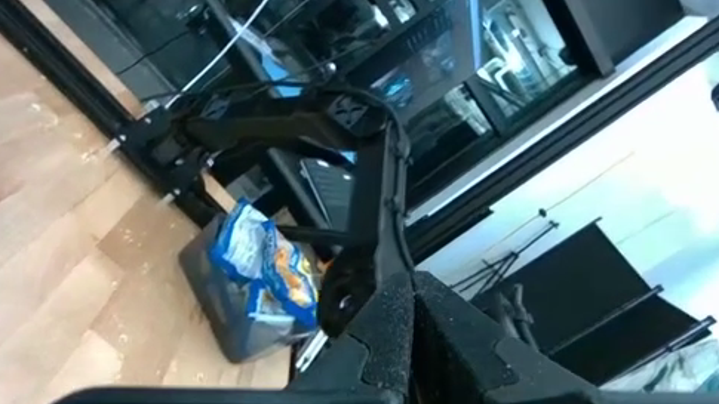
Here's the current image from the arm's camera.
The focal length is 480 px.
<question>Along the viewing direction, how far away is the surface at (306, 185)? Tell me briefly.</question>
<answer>The surface at (306, 185) sits 1.11 meters from the camera.</answer>
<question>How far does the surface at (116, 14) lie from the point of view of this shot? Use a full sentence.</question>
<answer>Along the camera's viewing axis, the surface at (116, 14) is 3.08 meters out.</answer>
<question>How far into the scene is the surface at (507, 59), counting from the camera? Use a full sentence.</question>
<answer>The z-distance from the camera to the surface at (507, 59) is 3.39 meters.</answer>
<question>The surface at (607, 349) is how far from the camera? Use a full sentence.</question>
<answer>The range from the camera to the surface at (607, 349) is 2.54 meters.</answer>
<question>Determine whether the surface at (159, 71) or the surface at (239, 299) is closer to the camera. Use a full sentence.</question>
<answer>Of the surface at (159, 71) and the surface at (239, 299), nearest the camera position is the surface at (239, 299).</answer>
